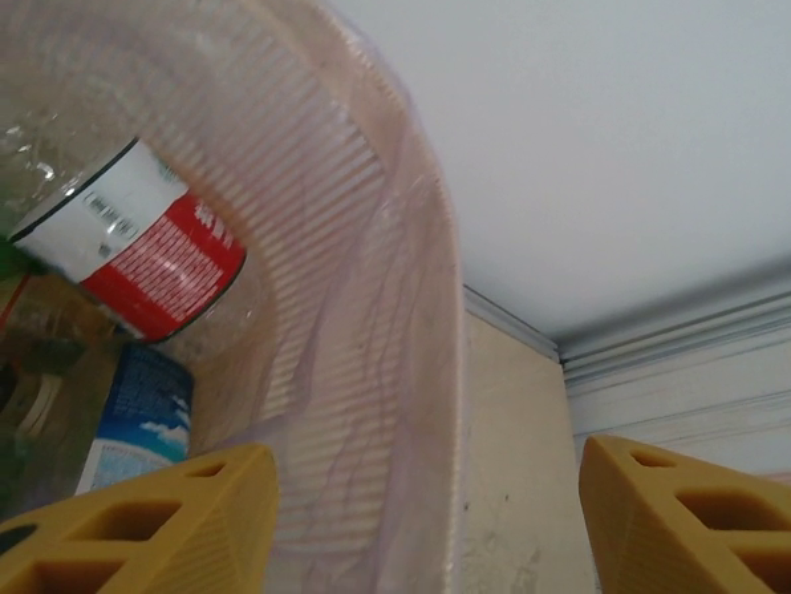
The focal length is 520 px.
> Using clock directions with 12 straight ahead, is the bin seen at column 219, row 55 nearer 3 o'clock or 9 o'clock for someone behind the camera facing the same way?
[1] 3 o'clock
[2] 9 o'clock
2
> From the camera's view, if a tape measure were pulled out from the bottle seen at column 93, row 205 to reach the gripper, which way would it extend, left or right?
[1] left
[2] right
2
